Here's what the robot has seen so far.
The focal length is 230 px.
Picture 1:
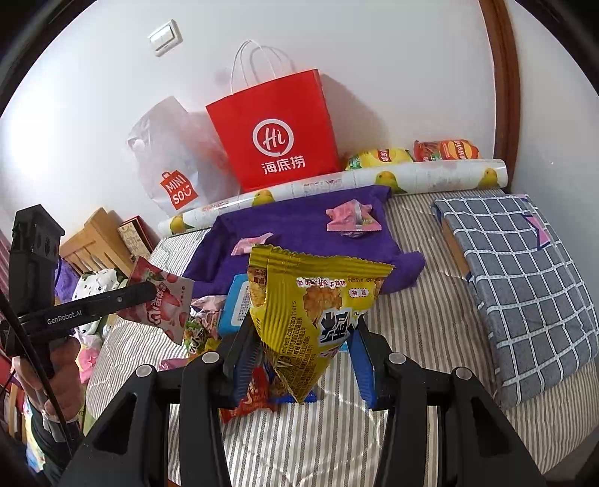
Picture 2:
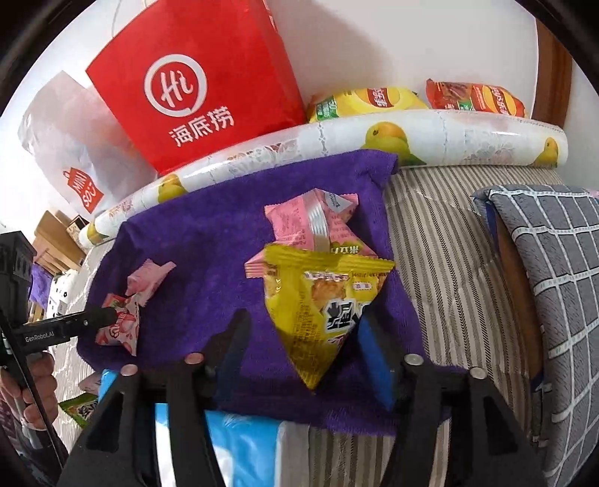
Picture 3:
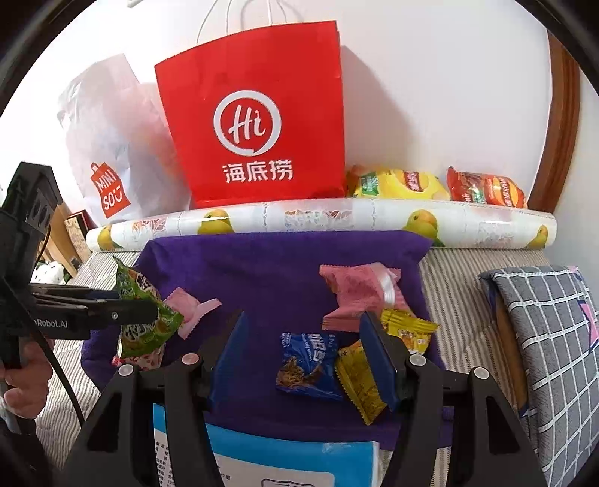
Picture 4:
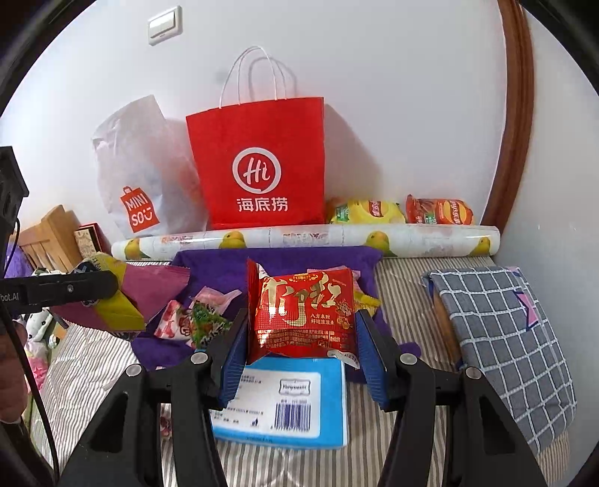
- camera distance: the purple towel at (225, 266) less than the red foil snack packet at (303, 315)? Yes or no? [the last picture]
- no
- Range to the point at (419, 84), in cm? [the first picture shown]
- I'd estimate 37.2 cm.
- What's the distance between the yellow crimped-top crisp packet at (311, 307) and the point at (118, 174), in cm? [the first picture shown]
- 92.6 cm
